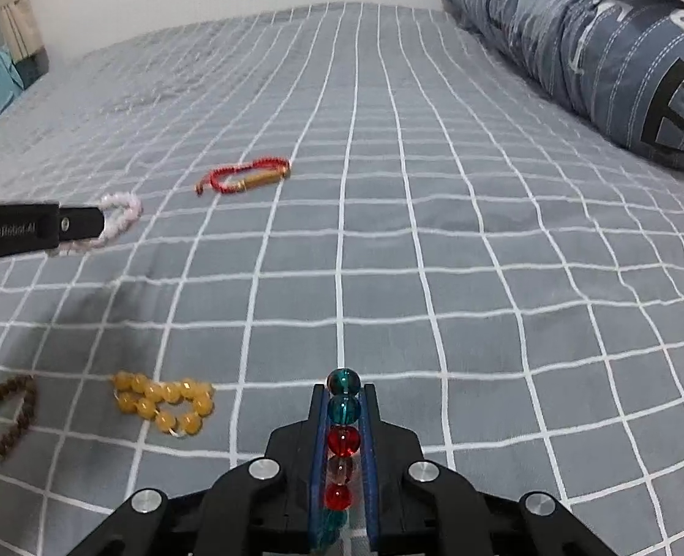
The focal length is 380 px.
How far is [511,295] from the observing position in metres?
0.20

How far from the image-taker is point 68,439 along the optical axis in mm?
145

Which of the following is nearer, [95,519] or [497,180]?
[95,519]

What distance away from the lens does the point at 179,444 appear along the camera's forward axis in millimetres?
151

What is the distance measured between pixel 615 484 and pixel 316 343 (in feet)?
0.54

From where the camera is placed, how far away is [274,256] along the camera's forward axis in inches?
9.25

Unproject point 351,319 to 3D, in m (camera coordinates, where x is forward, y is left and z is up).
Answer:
(0.198, -0.005, -0.022)

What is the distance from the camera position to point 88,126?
522 mm

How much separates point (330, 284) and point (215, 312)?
6.8 cm

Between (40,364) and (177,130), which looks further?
(177,130)

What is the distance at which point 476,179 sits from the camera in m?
0.29

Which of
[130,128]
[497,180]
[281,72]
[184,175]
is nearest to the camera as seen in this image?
[497,180]

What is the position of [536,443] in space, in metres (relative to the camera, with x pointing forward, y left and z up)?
(0.144, -0.089, -0.075)

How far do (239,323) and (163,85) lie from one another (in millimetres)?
672

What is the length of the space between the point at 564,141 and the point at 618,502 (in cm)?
39.6

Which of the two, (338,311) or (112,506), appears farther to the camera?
(338,311)

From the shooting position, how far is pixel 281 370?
0.18 metres

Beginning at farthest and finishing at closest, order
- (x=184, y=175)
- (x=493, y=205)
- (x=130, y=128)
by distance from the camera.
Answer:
(x=130, y=128) > (x=184, y=175) > (x=493, y=205)

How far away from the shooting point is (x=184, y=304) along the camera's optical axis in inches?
8.23

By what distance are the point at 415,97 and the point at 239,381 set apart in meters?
0.46

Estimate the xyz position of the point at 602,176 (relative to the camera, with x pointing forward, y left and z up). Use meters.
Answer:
(0.298, -0.254, 0.105)

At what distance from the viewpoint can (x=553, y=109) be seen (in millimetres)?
494

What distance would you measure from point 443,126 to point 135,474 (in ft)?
1.36
